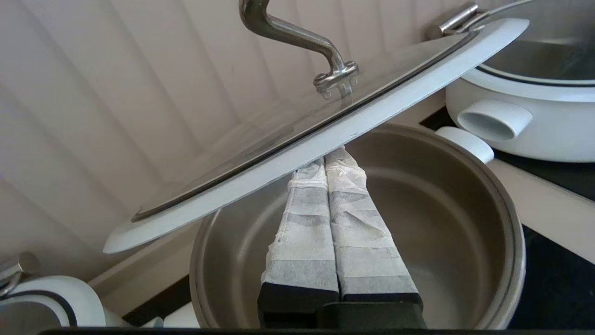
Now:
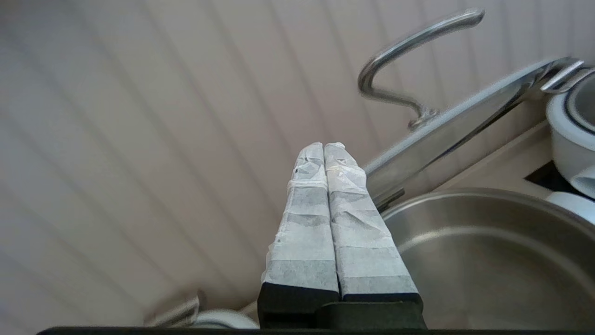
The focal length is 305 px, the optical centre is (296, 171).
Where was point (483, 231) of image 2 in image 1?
[374, 172]
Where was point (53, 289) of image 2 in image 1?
out of view
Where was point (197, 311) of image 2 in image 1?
[16, 281]
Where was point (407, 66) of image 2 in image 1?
out of view
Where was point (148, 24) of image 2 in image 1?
out of view
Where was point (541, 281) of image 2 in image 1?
[424, 220]
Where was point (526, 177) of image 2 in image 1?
[420, 122]
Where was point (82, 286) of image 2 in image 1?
out of view
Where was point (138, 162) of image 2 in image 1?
out of view
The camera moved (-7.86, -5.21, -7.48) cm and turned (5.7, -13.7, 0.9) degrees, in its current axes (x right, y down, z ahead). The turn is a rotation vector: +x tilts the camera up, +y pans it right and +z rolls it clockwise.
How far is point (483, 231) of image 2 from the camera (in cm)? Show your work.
In image 1: (374, 172)
Lens distortion: small
Corrected for the turn = (374, 172) rotated by (-5.7, 13.7, -0.9) degrees = (459, 202)
Disparity in y = 202 - 231 = -29 px
Pixels from centre = 202 - 171 = 31 px
Depth = (focal length × move down - pixels from centre × move ahead) / disparity = (305 × (-5.21) - 31 × (-7.48)) / (-29) = (-1589.05 - (-231.88)) / (-29) = -1357.17 / (-29) = 46.8 cm
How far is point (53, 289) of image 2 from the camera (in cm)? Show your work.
In image 1: out of view, so can't triangulate
Estimated depth ≈ 50.2 cm
